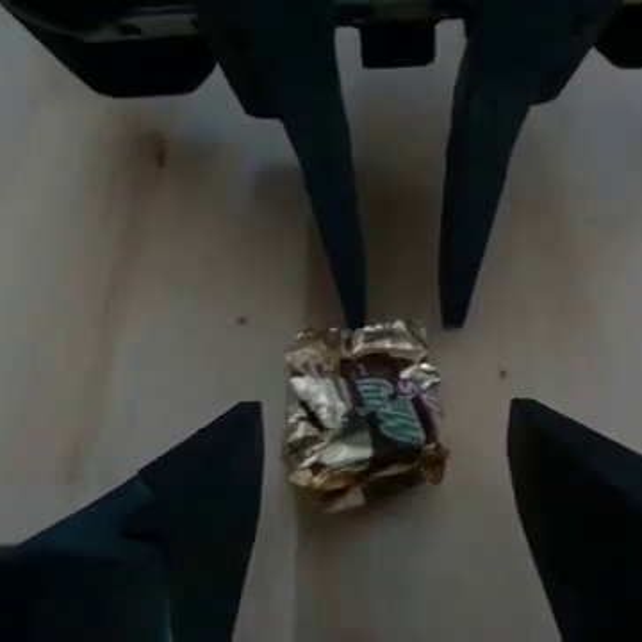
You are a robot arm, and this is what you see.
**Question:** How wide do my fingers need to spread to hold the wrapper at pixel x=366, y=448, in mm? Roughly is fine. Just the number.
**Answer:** 30

